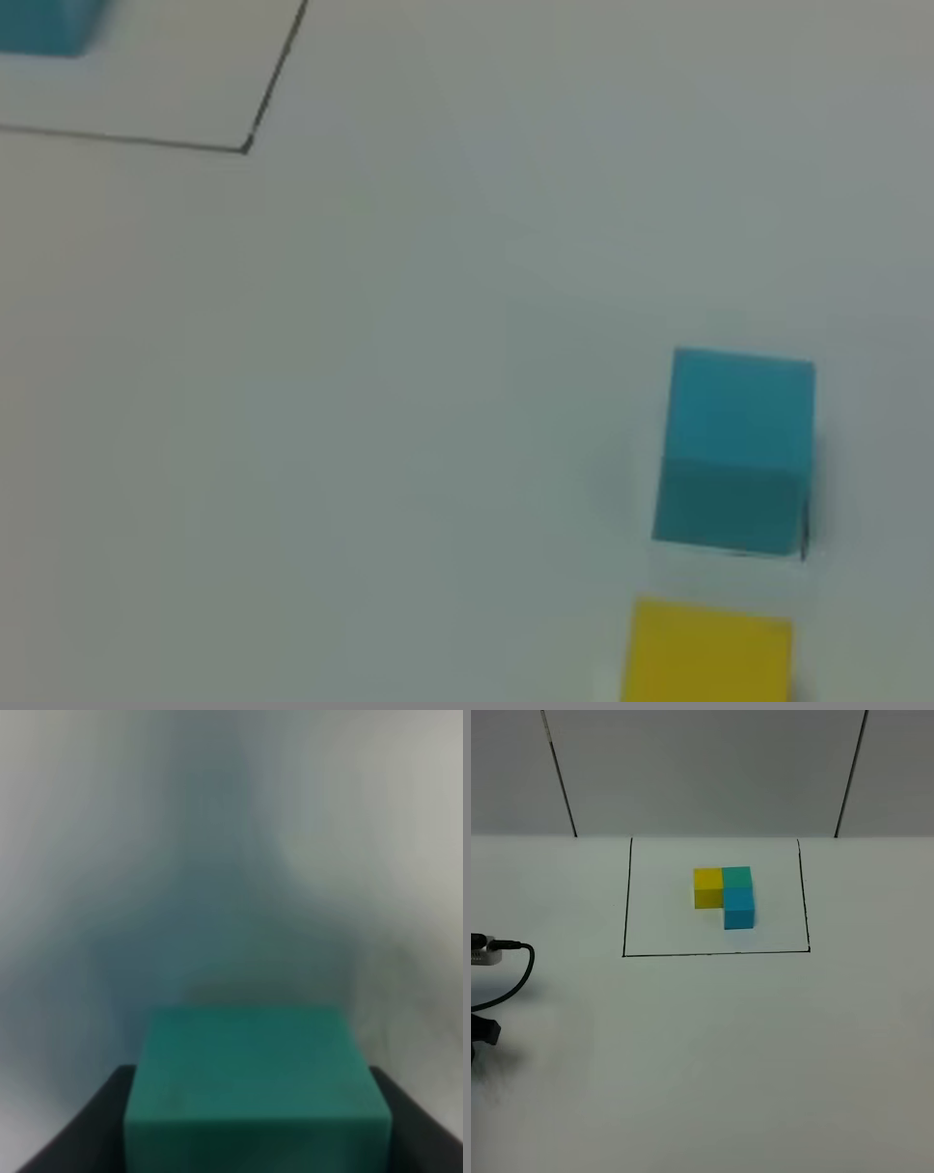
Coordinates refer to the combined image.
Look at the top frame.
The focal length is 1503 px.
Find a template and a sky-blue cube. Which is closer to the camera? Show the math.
Template: pixel (169, 72), depth ≈ 58.7 cm
Sky-blue cube: pixel (735, 447), depth ≈ 41.1 cm
Comparison: 41.1 < 58.7
Closer to the camera: sky-blue cube
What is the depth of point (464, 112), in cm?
57.2
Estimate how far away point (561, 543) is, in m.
0.44
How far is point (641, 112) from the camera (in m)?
0.57
